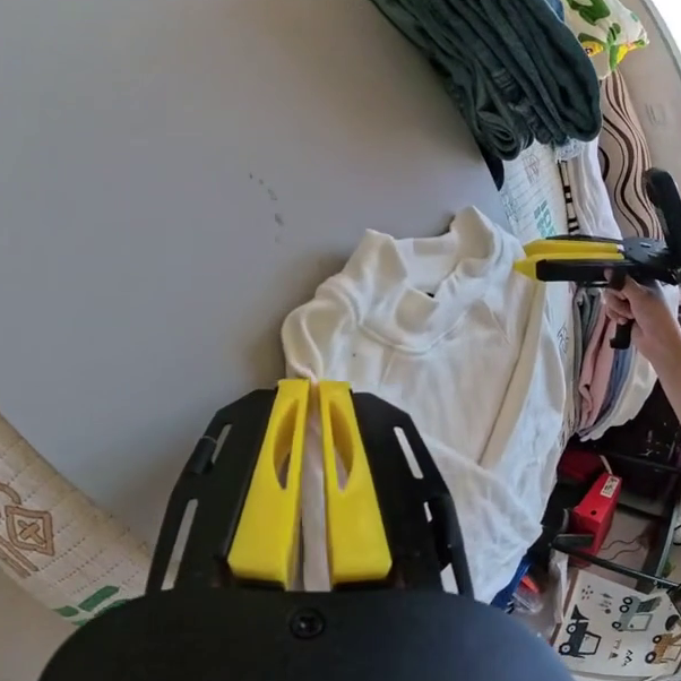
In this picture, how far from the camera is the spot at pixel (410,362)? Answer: Approximately 256 millimeters.
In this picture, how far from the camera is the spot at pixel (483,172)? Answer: Approximately 326 millimeters.
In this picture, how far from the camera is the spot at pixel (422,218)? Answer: Approximately 264 millimeters.
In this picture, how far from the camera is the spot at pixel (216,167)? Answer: Approximately 165 millimeters.
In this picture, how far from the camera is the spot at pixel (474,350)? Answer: Approximately 307 millimeters.
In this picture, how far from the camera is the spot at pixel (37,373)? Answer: Approximately 114 millimeters.
